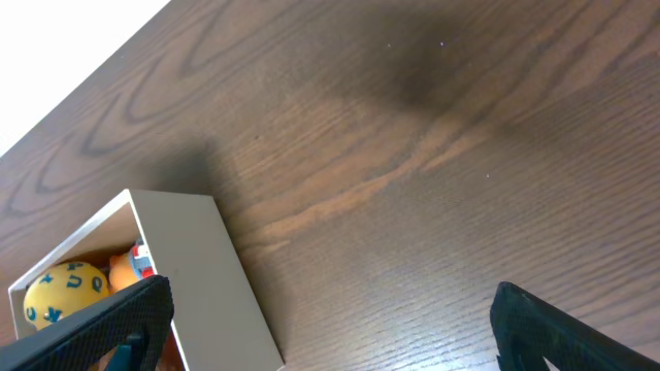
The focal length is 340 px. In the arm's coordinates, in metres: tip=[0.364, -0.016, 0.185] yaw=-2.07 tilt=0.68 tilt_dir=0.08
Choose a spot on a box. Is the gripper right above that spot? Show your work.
Box: at (223, 338)
Spot straight below the gripper: (424, 255)
Error right in the image ≈ -0.146 m
Error up in the image ≈ -0.066 m
Image right, in the arm's axes = (cos(yaw), sin(yaw)) = (cos(-2.07), sin(-2.07)) = (-0.479, -0.878)
Image up, in the arm's axes = (-sin(yaw), cos(yaw)) = (0.878, -0.479)
Move = error right × image right + error up × image up = -0.146 × (-0.479, -0.878) + (-0.066) × (0.878, -0.479) = (0.012, 0.160) m
Goal = tip + move = (0.364, -0.016) + (0.012, 0.160) = (0.376, 0.144) m
Length of the move = √(0.012² + 0.160²) = 0.160 m
Lined up (within 0.02 m)? 0.160 ≥ 0.02, so no
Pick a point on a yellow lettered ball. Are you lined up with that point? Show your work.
Yellow lettered ball: at (69, 288)
Spot straight below the gripper: (424, 255)
Error right in the image ≈ -0.293 m
Error up in the image ≈ -0.035 m
Image right, in the arm's axes = (cos(yaw), sin(yaw)) = (cos(-2.07), sin(-2.07)) = (-0.479, -0.878)
Image up, in the arm's axes = (-sin(yaw), cos(yaw)) = (0.878, -0.479)
Move = error right × image right + error up × image up = -0.293 × (-0.479, -0.878) + (-0.035) × (0.878, -0.479) = (0.110, 0.274) m
Goal = tip + move = (0.364, -0.016) + (0.110, 0.274) = (0.474, 0.258) m
Length of the move = √(0.110² + 0.274²) = 0.295 m
Lined up (within 0.02 m)? 0.295 ≥ 0.02, so no
